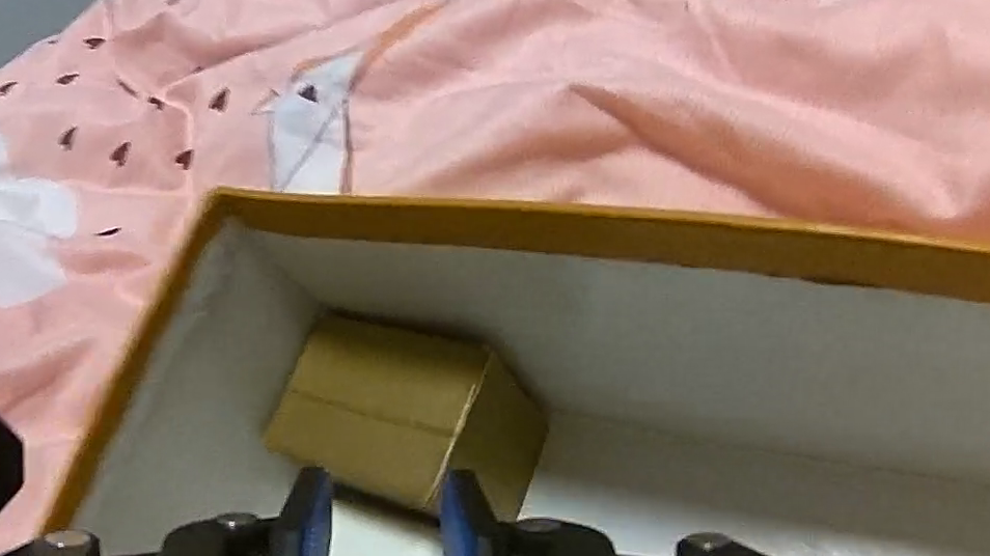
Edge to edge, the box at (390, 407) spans 5 centimeters.
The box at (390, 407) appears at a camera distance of 20 centimeters.
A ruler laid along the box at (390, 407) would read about 8 centimeters.
